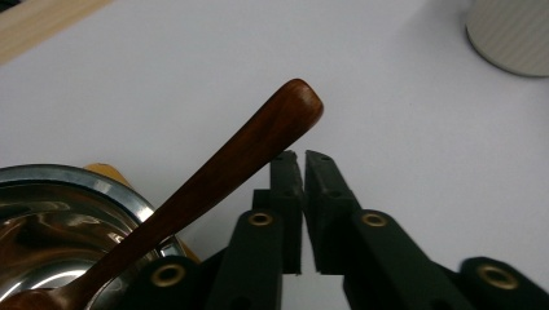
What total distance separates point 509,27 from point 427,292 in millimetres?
224

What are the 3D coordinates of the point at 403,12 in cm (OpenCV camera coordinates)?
(10.9, -12.2, 23.7)

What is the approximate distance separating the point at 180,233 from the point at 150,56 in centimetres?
13.4

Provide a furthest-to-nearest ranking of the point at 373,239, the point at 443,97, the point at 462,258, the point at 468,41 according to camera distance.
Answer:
the point at 468,41 > the point at 443,97 > the point at 462,258 > the point at 373,239

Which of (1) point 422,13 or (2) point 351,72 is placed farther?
(1) point 422,13

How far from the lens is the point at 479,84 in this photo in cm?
20.4

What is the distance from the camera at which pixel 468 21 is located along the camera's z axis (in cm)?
22.0

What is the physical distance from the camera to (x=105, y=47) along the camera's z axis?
20.9 centimetres

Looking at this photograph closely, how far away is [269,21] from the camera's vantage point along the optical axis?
227 mm

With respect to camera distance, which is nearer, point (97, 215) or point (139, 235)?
point (139, 235)

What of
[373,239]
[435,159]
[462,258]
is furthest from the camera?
[435,159]

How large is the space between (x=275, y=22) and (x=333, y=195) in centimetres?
19.1

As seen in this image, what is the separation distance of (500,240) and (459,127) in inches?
2.91

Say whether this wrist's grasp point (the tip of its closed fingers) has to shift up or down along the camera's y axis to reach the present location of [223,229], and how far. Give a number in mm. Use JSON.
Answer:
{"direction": "down", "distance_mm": 33}

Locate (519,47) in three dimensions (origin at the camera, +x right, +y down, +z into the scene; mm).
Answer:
(170, -75, 193)

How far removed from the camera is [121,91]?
191 millimetres

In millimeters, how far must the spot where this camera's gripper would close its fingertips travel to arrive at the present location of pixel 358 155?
75

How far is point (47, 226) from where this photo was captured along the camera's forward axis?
0.404ft

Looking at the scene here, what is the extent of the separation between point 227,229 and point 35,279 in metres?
0.09

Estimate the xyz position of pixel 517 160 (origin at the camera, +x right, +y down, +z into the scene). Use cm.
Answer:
(15.4, 0.4, 17.7)

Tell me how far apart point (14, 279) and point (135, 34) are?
0.574ft

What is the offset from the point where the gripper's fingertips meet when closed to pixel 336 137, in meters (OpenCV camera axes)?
(0.030, -0.019, 0.066)

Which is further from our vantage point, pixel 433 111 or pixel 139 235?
pixel 433 111

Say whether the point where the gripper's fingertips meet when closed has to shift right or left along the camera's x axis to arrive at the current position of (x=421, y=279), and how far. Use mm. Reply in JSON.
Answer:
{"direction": "right", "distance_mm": 18}

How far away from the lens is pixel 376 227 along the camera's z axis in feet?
0.22

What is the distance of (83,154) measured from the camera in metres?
0.17

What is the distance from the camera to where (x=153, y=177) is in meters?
0.16
